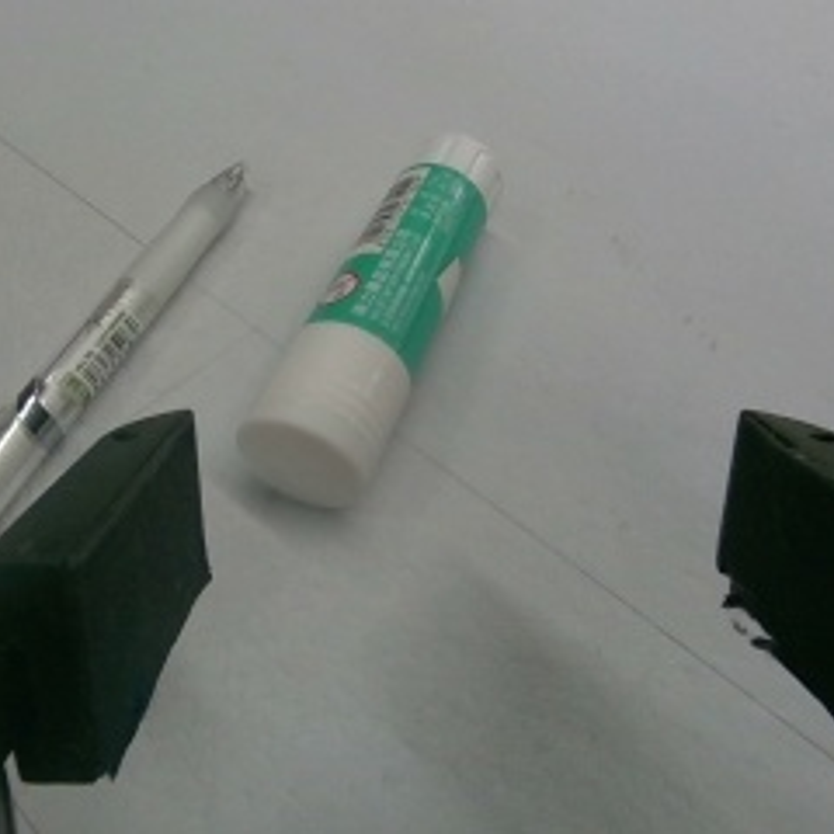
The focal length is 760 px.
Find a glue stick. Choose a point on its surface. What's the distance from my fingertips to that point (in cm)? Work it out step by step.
Where the fingertips would meet: at (454, 460), depth ~ 11.2 cm
Glue stick: at (328, 408), depth ~ 13.4 cm
Forward = object depth - fingertip depth = 13.4 - 11.2 = 2.2 cm
Right of the fingertips ~ -2.1 cm
Down from the fingertips ~ -0.8 cm
Distance = sqrt(forward**2 + right**2 + down**2) = sqrt(2.2**2 + (-2.1)**2 + (-0.8)**2) = 3.1 cm
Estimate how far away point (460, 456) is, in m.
0.158
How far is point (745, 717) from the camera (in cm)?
12.9
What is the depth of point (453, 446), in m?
0.160
